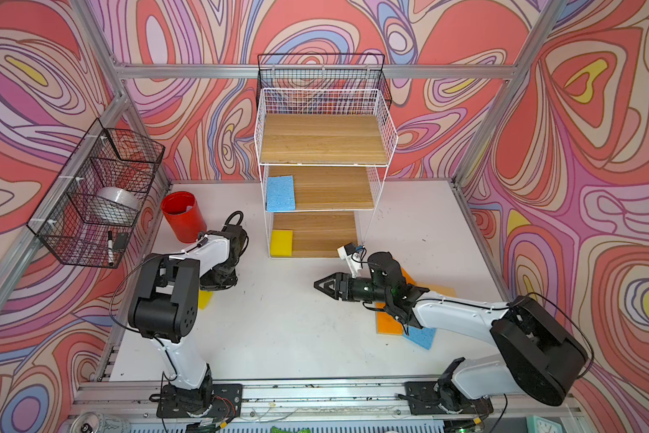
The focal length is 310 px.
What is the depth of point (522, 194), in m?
0.924
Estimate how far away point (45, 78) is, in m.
0.682
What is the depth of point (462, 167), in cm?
123.0
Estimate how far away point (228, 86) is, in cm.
98.1
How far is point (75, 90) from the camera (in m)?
0.777
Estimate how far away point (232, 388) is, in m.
0.754
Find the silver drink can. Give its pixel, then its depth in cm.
(95, 429), 58.6 cm
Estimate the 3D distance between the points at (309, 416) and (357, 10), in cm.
105.3
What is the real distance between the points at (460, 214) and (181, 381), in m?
1.046
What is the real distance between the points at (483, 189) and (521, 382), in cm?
81.6
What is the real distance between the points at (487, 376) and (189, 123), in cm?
108.1
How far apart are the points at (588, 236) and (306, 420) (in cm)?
78.4
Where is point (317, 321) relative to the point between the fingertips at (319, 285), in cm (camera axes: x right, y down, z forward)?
-0.3, 11.8, 5.1
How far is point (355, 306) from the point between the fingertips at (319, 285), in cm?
16.0
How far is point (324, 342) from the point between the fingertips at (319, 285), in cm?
16.5
